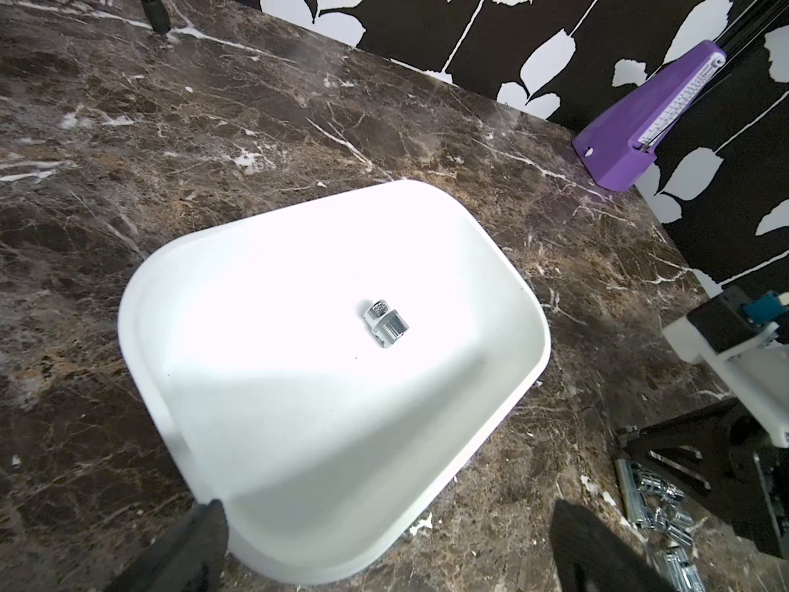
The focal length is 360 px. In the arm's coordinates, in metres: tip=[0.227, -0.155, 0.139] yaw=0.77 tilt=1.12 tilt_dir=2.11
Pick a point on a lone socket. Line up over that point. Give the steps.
Lone socket: pixel (385, 324)
Where the gripper would land: (291, 551)
Gap right in the image ≈ 0.044 m
Gap up in the image ≈ 0.132 m
Image right, in the arm's axes = (cos(yaw), sin(yaw)) = (cos(0.77), sin(0.77)) = (0.718, 0.696)
Image up, in the arm's axes = (-sin(yaw), cos(yaw)) = (-0.696, 0.718)
Move = gap right × image right + gap up × image up = 0.044 × (0.718, 0.696) + 0.132 × (-0.696, 0.718) = (-0.060, 0.125) m
New position = tip + move = (0.227, -0.155) + (-0.060, 0.125) = (0.167, -0.030) m
Distance to move = √((-0.060)² + 0.125²) = 0.139 m
Lined up before the move (within 0.02 m)? 0.139 ≥ 0.02, so no
